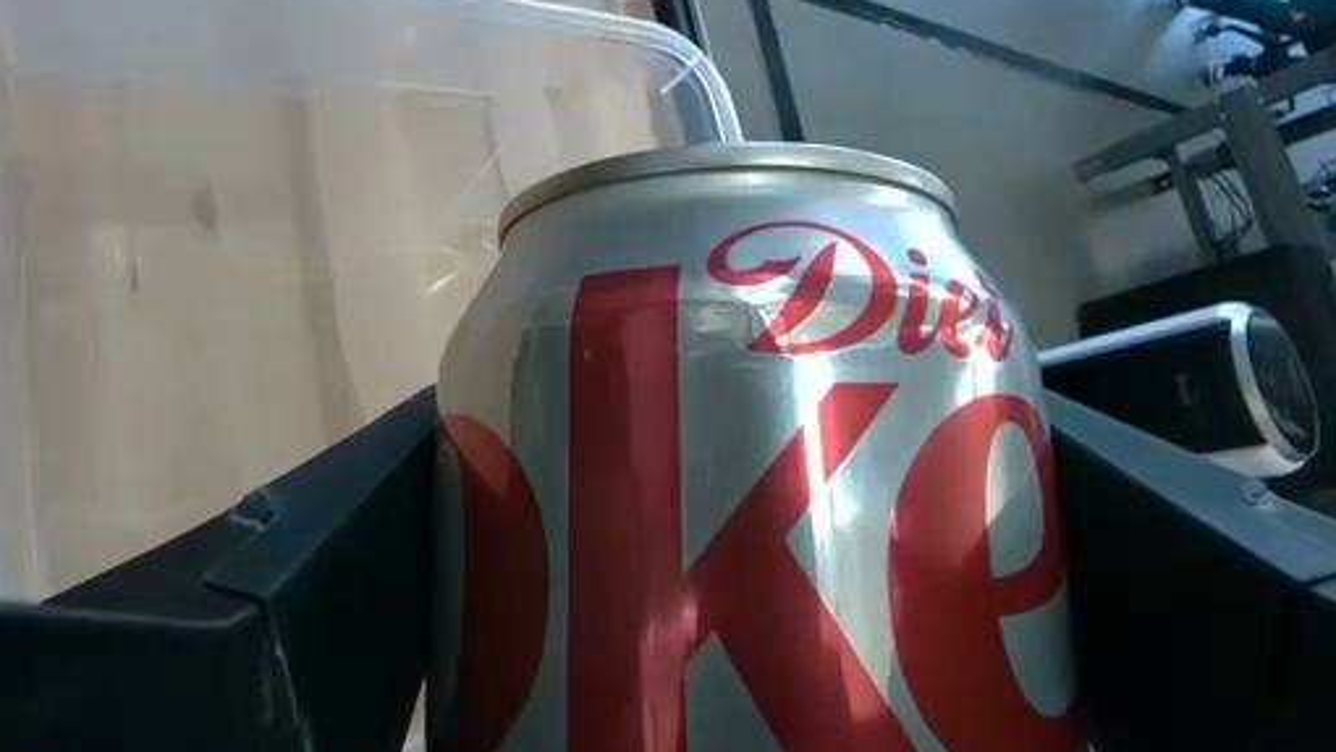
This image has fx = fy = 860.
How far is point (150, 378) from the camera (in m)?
0.324
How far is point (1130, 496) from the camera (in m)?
0.076
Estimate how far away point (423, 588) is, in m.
0.087
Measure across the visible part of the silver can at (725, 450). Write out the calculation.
Physical span ≈ 6.0 cm
Edges: (438, 450), (1049, 450)
Span in pixels = 1049 - 438 = 611 px
